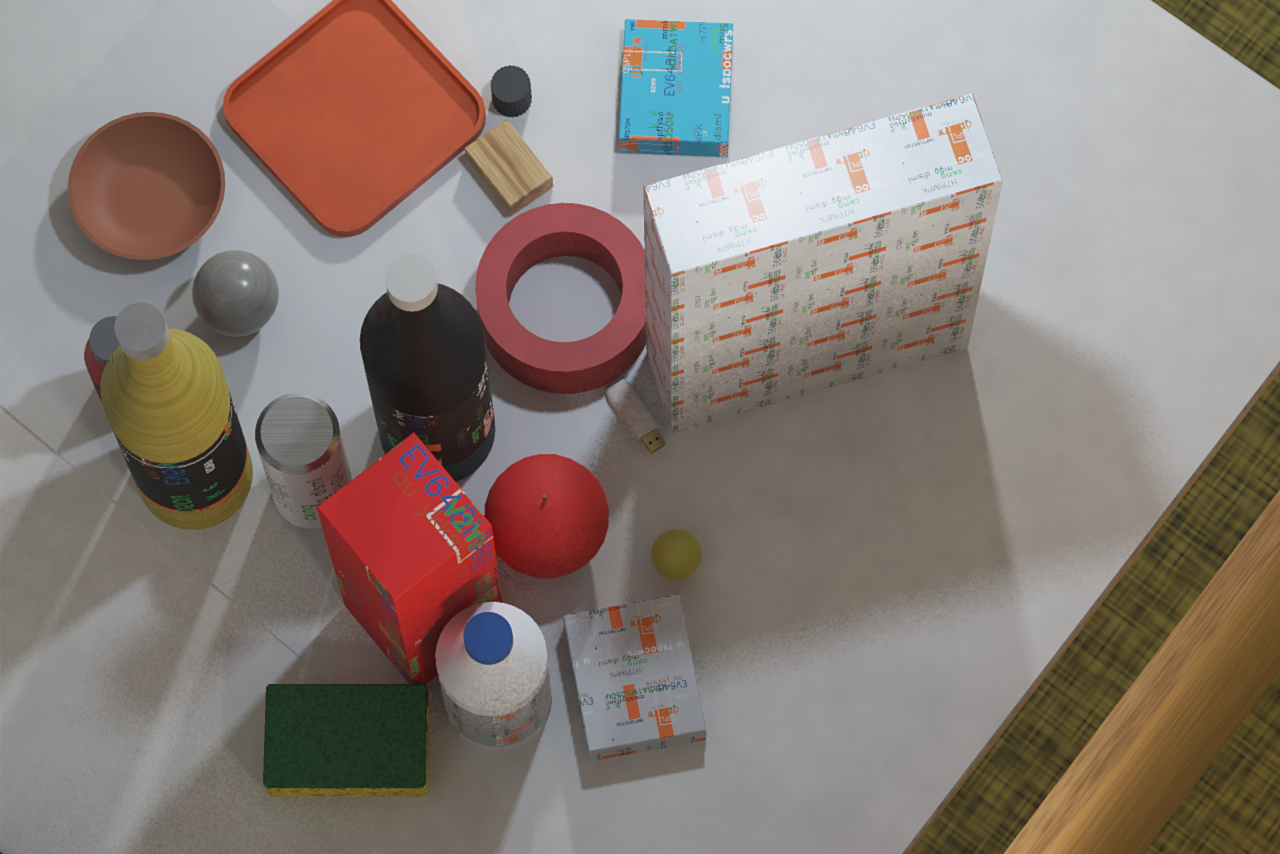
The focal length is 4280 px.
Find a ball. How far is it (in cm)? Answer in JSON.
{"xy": [235, 293], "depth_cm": 276.9}
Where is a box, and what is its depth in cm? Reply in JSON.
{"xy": [676, 88], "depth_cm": 283.9}
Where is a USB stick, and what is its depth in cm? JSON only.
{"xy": [635, 415], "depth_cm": 279.2}
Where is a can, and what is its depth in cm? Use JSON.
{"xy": [301, 455], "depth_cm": 265.3}
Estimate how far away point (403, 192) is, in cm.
283.5
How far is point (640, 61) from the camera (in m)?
2.845
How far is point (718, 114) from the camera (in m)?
2.833
